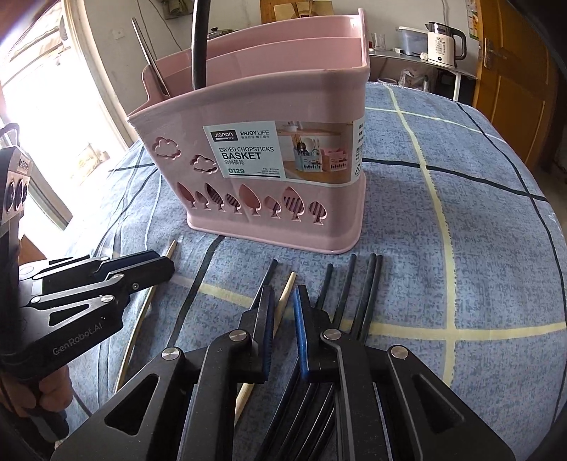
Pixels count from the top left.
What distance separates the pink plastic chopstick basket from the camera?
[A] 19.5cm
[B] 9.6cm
[B]
